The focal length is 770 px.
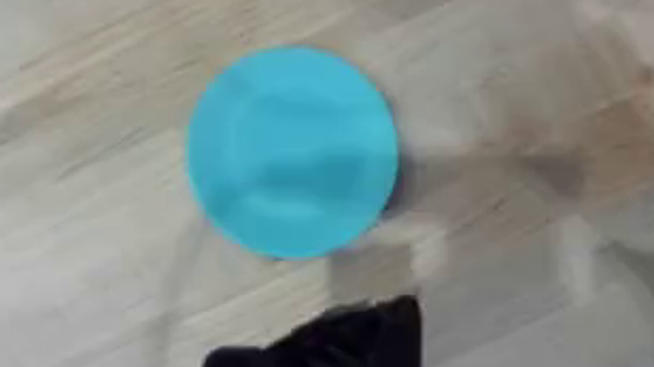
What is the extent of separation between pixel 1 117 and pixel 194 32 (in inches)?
4.51

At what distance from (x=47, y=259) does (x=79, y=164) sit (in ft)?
0.181

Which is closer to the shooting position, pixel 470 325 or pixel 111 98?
pixel 470 325

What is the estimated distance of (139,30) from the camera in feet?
1.475

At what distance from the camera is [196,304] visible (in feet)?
1.426

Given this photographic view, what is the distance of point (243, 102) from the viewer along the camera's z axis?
43.5 centimetres

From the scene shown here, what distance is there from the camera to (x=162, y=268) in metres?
0.438

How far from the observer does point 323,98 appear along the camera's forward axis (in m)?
0.432

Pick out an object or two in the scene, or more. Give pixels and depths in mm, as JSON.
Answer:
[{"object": "teal plate", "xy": [291, 149], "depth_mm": 432}]

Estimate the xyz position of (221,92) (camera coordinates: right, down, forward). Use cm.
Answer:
(-5.6, -4.9, 43.6)

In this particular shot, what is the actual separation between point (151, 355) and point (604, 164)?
273mm

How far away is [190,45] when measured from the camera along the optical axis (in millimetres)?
447

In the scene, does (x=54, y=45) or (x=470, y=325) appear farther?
(x=54, y=45)

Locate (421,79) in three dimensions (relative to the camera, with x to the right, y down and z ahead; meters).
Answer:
(0.053, -0.058, 0.434)

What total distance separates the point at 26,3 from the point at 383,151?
8.28 inches

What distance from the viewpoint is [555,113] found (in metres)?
0.427

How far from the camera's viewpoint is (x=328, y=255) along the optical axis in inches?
16.96
